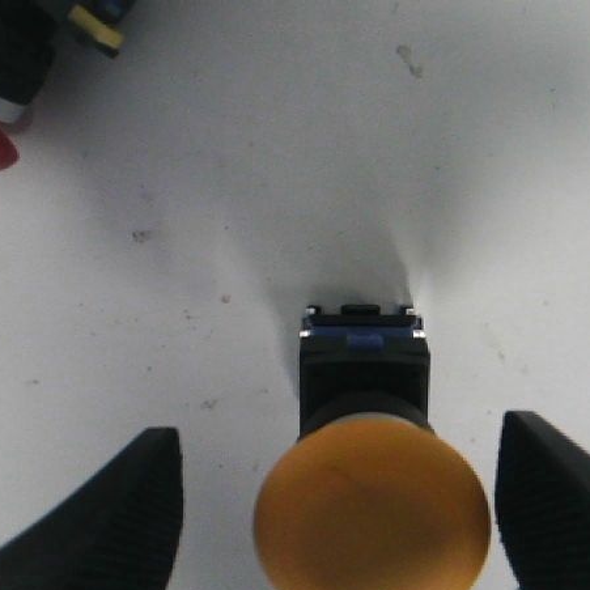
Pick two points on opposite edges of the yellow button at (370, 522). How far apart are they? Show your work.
Actual size ~ 3.8 cm
Endpoints: (254, 522), (489, 522)
Size in the image = 489 - 254 = 235 px
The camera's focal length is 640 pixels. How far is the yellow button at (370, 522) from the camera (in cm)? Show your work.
Distance = focal length * actual size / size in the image = 640 * 3.8 / 235 = 10.3 cm
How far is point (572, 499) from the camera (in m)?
0.09
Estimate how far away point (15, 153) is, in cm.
15.1
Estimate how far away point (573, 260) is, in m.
0.17
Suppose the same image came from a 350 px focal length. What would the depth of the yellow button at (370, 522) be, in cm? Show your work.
Distance = focal length * actual size / size in the image = 350 * 3.8 / 235 = 5.7 cm
